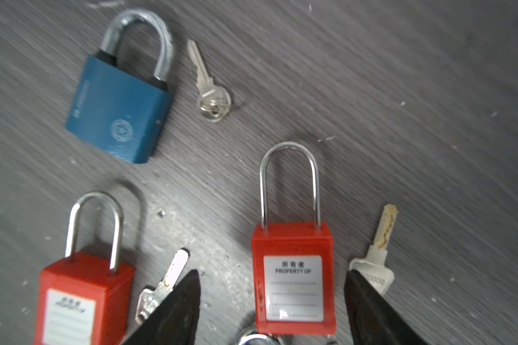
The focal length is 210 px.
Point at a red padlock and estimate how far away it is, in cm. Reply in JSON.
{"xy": [84, 290], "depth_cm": 10.9}
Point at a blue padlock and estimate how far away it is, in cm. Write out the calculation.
Pixel: (120, 107)
Opposite edges: (103, 150), (154, 13)
Apparent size = √((154 - 103)² + (150 - 13)²) = 146 px
Physical size ≈ 7.0 cm
Depth = focal length × physical size / apparent size = 210 × 7.0 / 146 = 10.1 cm
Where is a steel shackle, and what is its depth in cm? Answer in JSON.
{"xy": [284, 145], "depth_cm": 11.3}
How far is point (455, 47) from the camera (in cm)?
10.6
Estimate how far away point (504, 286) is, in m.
0.112
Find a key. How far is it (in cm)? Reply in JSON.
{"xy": [369, 265], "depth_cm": 11.7}
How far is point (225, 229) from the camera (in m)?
0.123
